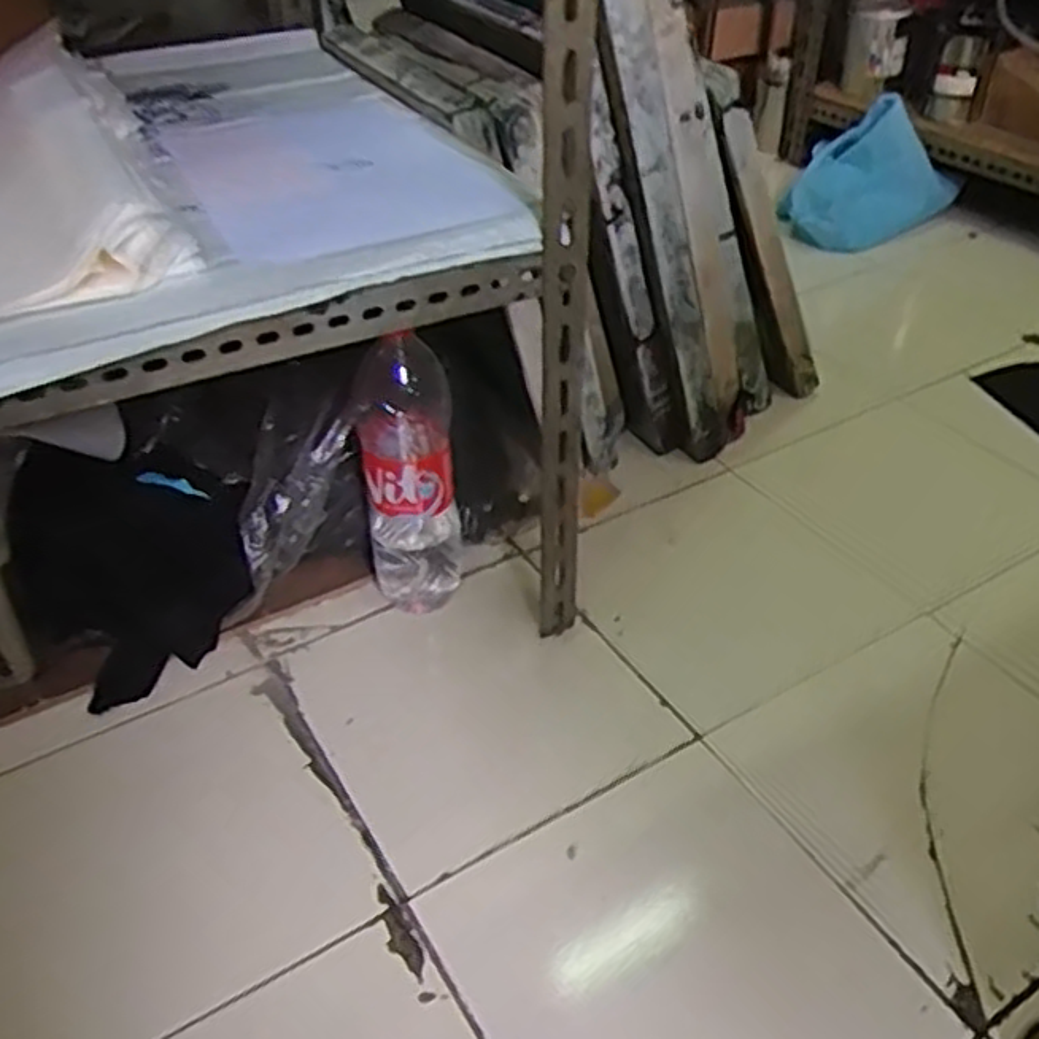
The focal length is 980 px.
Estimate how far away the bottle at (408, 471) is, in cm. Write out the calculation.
Edges: (397, 332), (418, 612)
Real span ≈ 27.2 cm
Apparent span = √((418 − 397)² + (612 − 332)²) = 281 px
Depth = focal length × real span ÷ apparent span = 980 × 27.2 ÷ 281 = 94.9 cm
